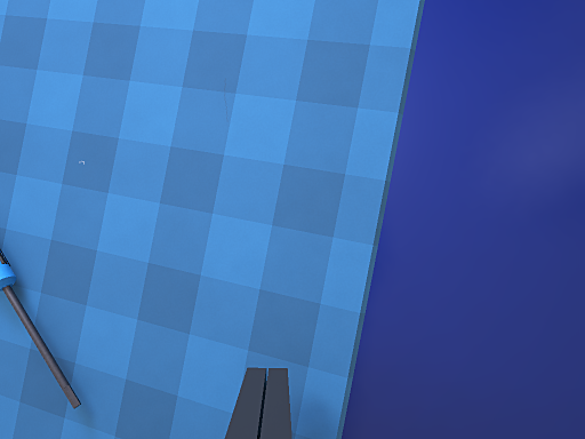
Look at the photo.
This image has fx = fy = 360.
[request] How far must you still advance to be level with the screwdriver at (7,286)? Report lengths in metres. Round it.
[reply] The fingertips would come level with the screwdriver at (7,286) after a forward move of 0.04 m.
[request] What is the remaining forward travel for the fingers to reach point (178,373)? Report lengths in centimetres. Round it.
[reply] Along the gripper's pointing direction, point (178,373) lies ahead of the fingertips by 2 cm.
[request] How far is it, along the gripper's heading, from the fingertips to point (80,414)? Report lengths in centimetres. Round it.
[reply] To be level with point (80,414), the gripper must still advance 2 cm.
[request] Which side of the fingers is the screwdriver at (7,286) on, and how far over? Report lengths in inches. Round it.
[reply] To line the gripper up with the screwdriver at (7,286), it needs to move 5 in to the left.
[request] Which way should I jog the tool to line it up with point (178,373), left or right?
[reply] With the gripper as reference, point (178,373) sits to the left.
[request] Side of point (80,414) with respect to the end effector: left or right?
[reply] Measured against the claw, point (80,414) lies left.
